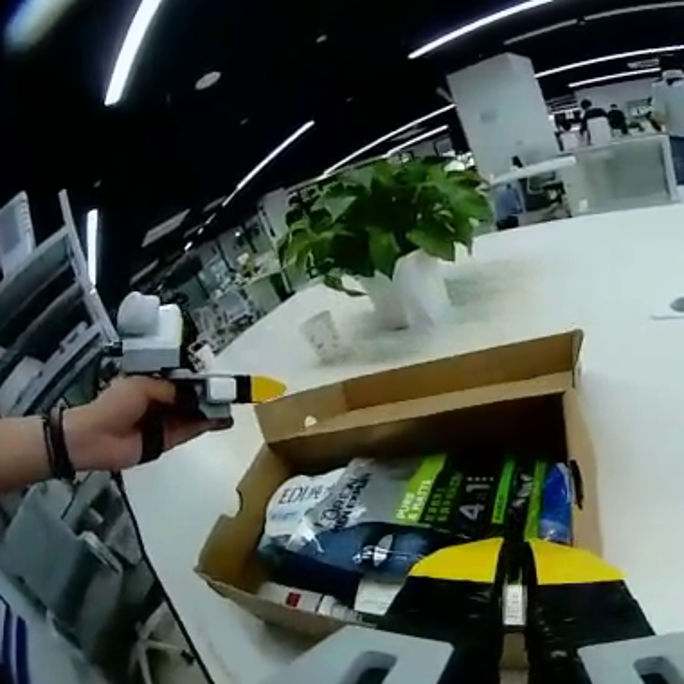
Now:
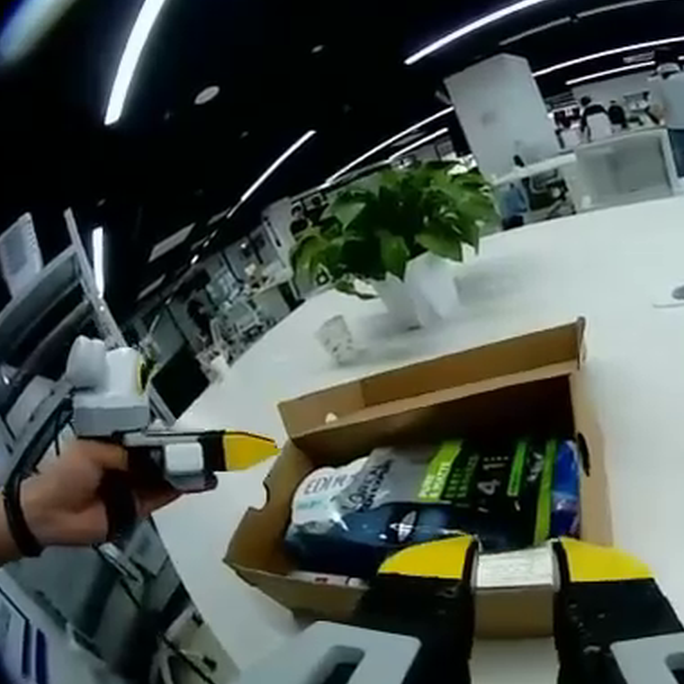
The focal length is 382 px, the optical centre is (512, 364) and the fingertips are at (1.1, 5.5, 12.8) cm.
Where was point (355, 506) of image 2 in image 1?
[329, 524]
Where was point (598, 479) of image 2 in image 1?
[591, 510]
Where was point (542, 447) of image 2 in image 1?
[531, 468]
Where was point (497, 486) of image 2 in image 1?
[480, 511]
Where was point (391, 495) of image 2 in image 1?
[367, 514]
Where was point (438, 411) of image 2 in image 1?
[423, 422]
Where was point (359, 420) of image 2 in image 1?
[338, 427]
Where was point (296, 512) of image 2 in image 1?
[269, 522]
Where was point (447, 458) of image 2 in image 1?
[428, 475]
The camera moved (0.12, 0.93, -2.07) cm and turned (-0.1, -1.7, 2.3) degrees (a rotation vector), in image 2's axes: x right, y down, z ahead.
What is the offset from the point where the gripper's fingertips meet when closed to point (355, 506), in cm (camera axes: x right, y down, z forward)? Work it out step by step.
Match in image 1: (329, 524)
Lens distortion: too large to triangulate
Depth by eye: about 24.1 cm
Right of the camera: about -11.1 cm
Down from the camera: about 10.1 cm
Offset = (right, down, depth) - fingertips = (-11.1, 10.1, 24.1) - (1.1, 5.5, 12.8) = (-12.2, 4.6, 11.3) cm
Would the fingertips close on that exact spot? no
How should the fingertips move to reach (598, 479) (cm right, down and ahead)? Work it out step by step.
Match in image 1: (591, 510)
Lens distortion: too large to triangulate
Depth by eye: about 23.4 cm
Right of the camera: about 5.5 cm
Down from the camera: about 7.4 cm
Offset = (right, down, depth) - fingertips = (5.5, 7.4, 23.4) - (1.1, 5.5, 12.8) = (4.4, 1.9, 10.6) cm
Would the fingertips close on that exact spot? no
